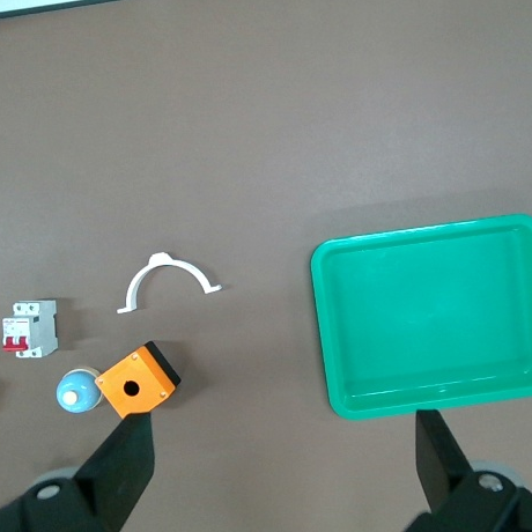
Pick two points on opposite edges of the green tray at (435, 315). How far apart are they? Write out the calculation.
Physical span ≈ 25.9 cm
Opposite edges: (424, 227), (448, 406)
Apparent span = sqrt((448 - 424)^2 + (406 - 227)^2) = 181 px
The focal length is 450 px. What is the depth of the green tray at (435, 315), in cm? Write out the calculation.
Depth = focal length * physical span / apparent span = 450 * 25.9 / 181 = 64.4 cm
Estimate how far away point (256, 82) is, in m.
0.64
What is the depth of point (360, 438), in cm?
67.2
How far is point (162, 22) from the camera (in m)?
0.63
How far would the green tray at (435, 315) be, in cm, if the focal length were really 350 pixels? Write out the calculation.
Depth = focal length * physical span / apparent span = 350 * 25.9 / 181 = 50.1 cm
